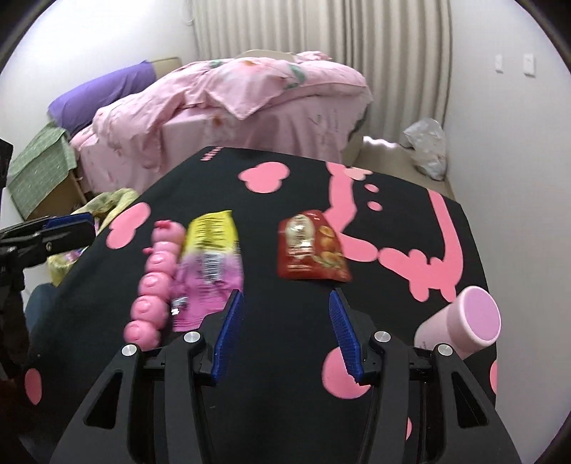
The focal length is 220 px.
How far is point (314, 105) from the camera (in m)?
0.465
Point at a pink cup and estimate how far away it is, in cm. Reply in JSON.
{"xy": [463, 321], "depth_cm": 10.4}
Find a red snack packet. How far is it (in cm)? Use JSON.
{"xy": [311, 246], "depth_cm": 20.8}
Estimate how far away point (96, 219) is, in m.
0.345
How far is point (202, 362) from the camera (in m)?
0.065
